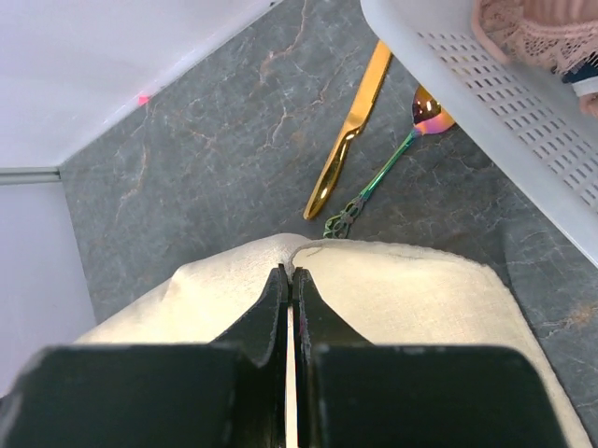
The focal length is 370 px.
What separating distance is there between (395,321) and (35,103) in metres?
0.555

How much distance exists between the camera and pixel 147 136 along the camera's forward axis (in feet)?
1.814

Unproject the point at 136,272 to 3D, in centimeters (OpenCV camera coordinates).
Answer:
(-28.0, 8.2, 63.6)

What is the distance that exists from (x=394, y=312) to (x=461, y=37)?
190mm

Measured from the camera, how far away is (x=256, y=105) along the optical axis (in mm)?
413

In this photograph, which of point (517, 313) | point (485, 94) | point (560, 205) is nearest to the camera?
point (560, 205)

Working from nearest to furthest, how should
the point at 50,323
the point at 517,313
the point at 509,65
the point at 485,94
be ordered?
the point at 485,94
the point at 509,65
the point at 517,313
the point at 50,323

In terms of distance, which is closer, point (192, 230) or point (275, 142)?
point (275, 142)

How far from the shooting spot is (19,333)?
2.424 ft

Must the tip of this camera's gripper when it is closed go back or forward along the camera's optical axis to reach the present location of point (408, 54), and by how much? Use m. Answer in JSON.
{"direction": "forward", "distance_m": 0.054}

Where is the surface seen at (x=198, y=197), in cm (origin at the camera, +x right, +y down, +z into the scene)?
(-13.5, -3.8, 49.9)

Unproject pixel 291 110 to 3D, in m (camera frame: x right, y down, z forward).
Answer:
(-0.006, -0.120, 0.384)

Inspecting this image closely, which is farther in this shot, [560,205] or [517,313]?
[517,313]

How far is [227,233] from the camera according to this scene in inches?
18.72

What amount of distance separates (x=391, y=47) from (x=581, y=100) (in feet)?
0.410

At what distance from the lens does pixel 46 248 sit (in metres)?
0.799

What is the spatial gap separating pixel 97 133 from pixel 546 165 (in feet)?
2.224

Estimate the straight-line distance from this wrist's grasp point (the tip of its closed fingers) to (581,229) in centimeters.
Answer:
13.6

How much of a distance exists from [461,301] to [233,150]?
305 millimetres

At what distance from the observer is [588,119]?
0.780 feet

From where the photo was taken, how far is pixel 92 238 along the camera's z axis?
0.727 metres

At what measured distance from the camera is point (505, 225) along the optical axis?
279mm

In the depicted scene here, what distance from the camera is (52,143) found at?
66.8 cm

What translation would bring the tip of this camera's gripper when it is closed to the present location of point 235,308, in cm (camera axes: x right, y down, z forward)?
(-3.5, 3.0, 7.3)

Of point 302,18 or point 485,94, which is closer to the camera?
point 485,94

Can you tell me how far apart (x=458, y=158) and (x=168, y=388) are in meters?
0.303

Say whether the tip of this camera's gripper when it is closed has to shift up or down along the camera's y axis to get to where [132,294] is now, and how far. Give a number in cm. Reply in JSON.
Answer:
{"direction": "down", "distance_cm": 10.5}
